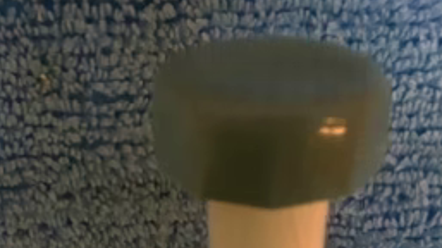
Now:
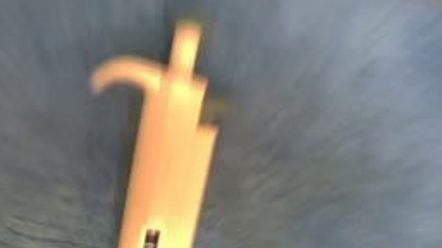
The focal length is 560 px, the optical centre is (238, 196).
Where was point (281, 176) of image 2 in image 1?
out of view
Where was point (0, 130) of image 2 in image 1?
out of view
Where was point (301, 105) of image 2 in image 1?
out of view
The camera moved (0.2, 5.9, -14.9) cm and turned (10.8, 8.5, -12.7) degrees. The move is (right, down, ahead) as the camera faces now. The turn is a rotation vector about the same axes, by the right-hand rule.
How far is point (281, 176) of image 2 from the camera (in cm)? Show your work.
Match in image 1: out of view, so can't triangulate
Estimated depth ≈ 25.3 cm
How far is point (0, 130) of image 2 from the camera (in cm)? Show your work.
Match in image 1: out of view, so can't triangulate
Estimated depth ≈ 24.5 cm
